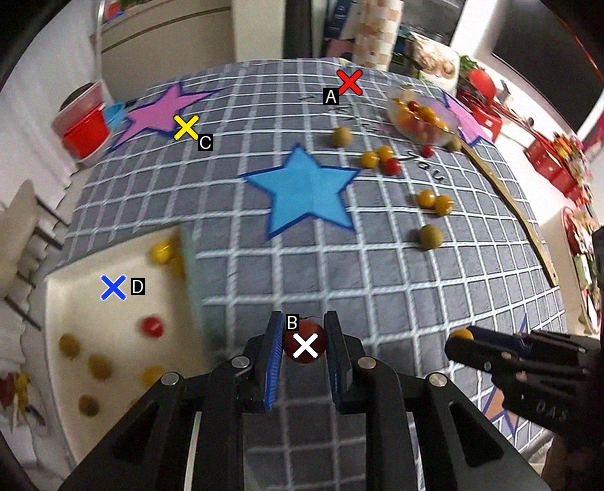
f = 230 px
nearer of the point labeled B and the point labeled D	point labeled B
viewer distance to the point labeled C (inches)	11
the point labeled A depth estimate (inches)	14
